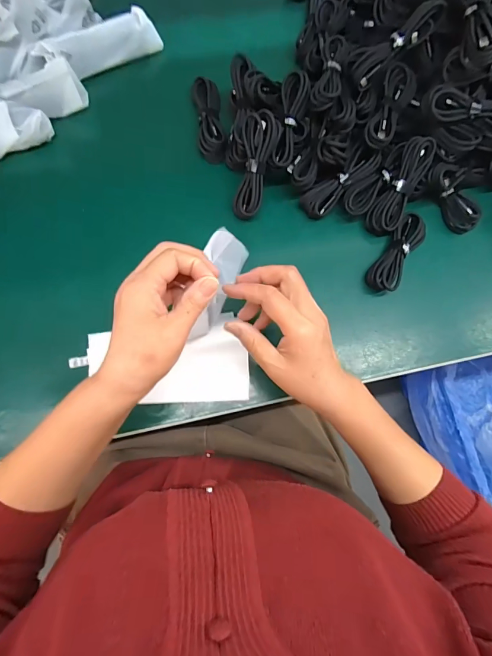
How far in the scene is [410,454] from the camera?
32.5 cm

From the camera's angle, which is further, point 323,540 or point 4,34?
point 4,34

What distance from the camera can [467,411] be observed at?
116.5cm

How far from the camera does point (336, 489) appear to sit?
0.450m

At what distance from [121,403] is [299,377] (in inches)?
5.64

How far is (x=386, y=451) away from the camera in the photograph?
31.8 cm

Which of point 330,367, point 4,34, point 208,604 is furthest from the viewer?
point 4,34

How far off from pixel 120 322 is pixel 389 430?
0.826 feet

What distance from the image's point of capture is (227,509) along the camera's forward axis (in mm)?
248

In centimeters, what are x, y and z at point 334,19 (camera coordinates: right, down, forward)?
(11.4, -39.7, 45.9)

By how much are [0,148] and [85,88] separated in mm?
129

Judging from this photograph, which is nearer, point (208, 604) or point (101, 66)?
point (208, 604)

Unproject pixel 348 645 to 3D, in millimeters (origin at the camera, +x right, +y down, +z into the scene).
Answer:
(51, 157, 176)

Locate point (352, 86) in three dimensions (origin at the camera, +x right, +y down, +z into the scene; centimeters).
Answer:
(12.5, -28.3, 41.8)

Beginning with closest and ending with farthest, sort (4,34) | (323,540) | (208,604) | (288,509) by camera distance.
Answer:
(208,604)
(323,540)
(288,509)
(4,34)

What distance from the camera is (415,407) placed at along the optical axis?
3.579 ft

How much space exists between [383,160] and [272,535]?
1.372ft

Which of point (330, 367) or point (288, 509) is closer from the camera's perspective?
point (288, 509)

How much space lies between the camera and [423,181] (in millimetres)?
425

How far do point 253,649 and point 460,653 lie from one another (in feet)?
0.350

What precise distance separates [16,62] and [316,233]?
41.8cm

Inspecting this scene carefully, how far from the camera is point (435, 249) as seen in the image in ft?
1.456

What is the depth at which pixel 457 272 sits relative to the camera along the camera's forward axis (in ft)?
1.459
